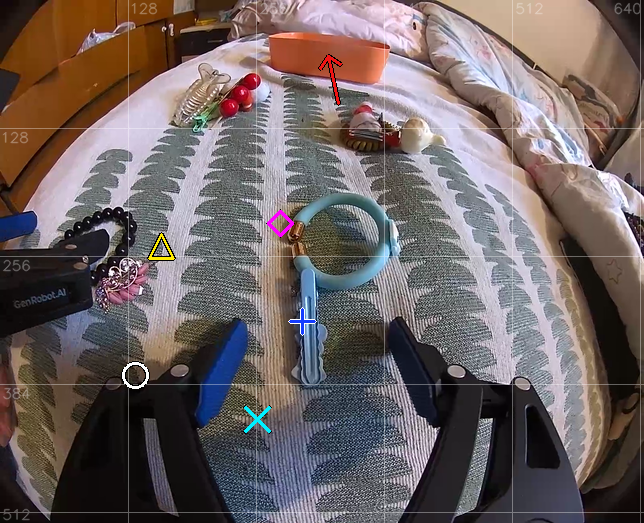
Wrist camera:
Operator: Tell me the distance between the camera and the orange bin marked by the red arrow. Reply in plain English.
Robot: Close to 284 millimetres.
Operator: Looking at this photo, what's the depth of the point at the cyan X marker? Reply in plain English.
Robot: Looks like 91 millimetres.
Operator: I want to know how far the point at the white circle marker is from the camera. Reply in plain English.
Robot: I'd say 89 millimetres.
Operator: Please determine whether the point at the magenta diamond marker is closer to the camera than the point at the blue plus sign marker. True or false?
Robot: false
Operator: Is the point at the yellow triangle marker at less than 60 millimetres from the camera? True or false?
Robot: false
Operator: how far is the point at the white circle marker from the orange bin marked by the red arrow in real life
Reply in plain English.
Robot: Approximately 424 millimetres.
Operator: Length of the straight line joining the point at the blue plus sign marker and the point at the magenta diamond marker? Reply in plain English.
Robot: Straight line: 67 millimetres.
